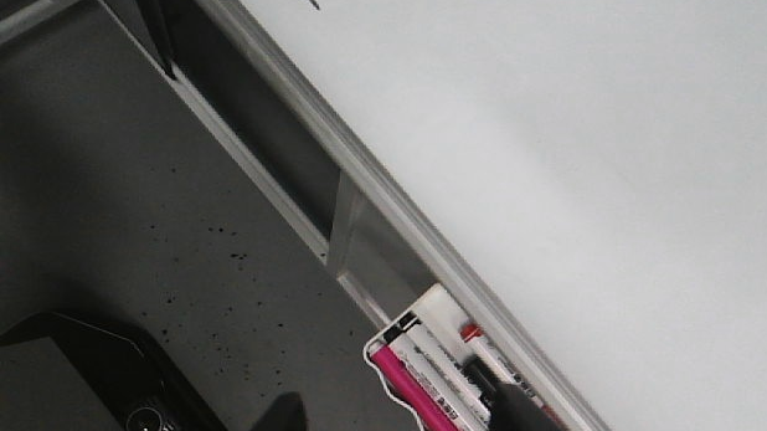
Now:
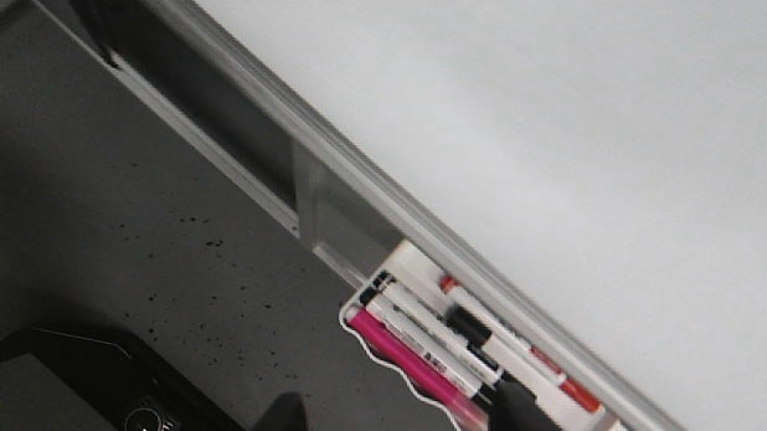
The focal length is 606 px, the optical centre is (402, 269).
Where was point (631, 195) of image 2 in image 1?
[664, 280]
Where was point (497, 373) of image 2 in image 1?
hidden
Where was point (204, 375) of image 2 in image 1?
[208, 384]
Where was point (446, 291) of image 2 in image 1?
[467, 339]
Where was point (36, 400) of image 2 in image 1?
[46, 385]
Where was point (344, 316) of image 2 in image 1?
[367, 350]
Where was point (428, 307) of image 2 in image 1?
[447, 353]
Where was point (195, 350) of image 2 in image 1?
[203, 358]
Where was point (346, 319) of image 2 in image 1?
[369, 354]
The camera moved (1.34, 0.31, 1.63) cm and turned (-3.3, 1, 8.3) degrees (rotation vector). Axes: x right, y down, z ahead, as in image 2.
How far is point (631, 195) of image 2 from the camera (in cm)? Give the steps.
Match in image 1: (664, 280)
Lens distortion: small
Without the rotation = (664, 280) rotated by (3.3, -1, -8.3) degrees = (649, 208)
Disparity in x = 649 - 631 = 18 px
Pixels from centre = 649 - 402 = 247 px
Depth = (focal length * move right - pixels from centre * move ahead) / disparity = (606 * 1.34 - 247 * 1.63) / 18 = (812.04 - 402.61) / 18 = 409.43 / 18 = 22.7 cm
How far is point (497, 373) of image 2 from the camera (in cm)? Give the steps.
Match in image 1: hidden, so can't triangulate
Estimated depth ≈ 43.3 cm
